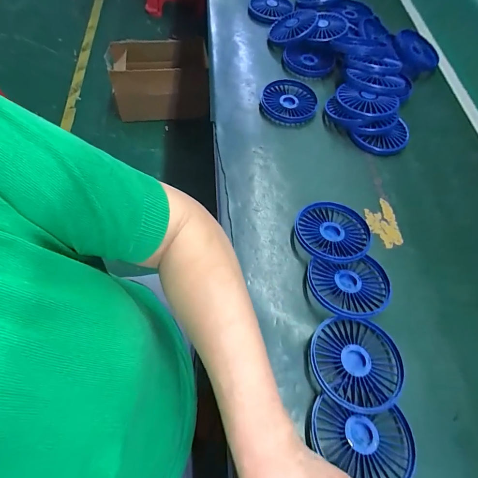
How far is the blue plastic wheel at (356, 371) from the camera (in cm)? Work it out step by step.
Edges: (356, 319), (356, 412)
Real size ≈ 9.0 cm
Size in the image = 412 − 319 = 93 px
Focal length ≈ 310 px
Distance = focal length × real size / size in the image = 310 × 9.0 / 93 = 30.0 cm
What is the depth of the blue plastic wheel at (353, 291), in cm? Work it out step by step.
Edges: (305, 286), (390, 286)
Real size ≈ 9.2 cm
Size in the image = 390 − 305 = 85 px
Distance = focal length × real size / size in the image = 310 × 9.2 / 85 = 33.6 cm
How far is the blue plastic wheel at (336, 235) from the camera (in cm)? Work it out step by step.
Edges: (293, 231), (370, 232)
Real size ≈ 9.2 cm
Size in the image = √((370 − 293)² + (232 − 231)²) = 77 px
Distance = focal length × real size / size in the image = 310 × 9.2 / 77 = 37.0 cm
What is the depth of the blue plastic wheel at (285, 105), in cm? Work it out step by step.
Edges: (259, 103), (317, 103)
Real size ≈ 9.2 cm
Size in the image = 317 − 259 = 58 px
Distance = focal length × real size / size in the image = 310 × 9.2 / 58 = 49.2 cm
